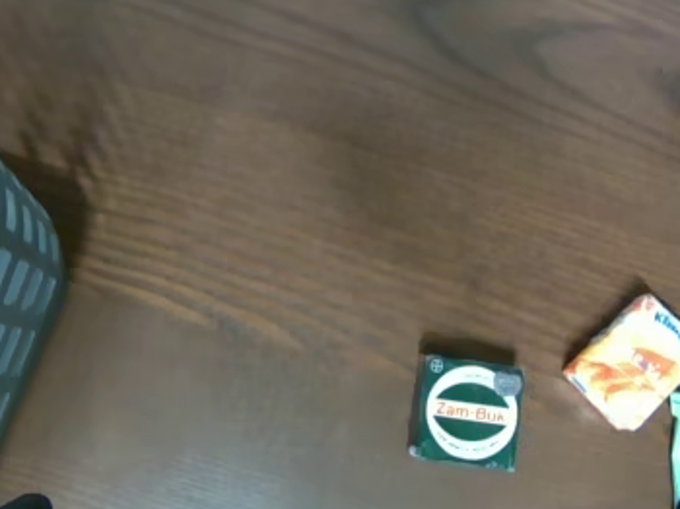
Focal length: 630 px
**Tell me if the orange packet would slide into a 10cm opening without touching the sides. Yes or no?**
Yes

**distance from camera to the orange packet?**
38.9cm

